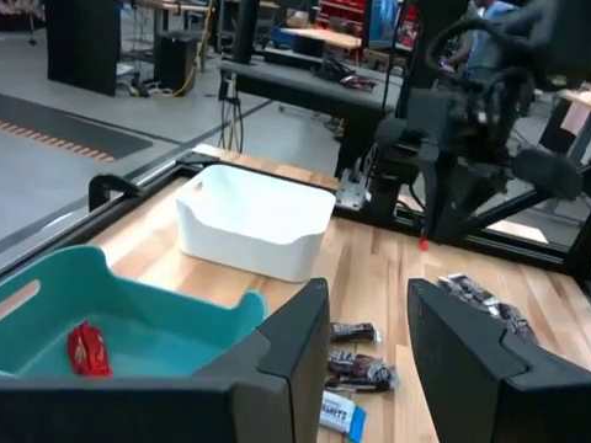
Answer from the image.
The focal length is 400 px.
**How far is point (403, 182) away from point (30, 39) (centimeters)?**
610.8

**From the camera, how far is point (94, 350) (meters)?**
0.360

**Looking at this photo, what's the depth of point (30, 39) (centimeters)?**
522.7

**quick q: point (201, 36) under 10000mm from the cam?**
yes

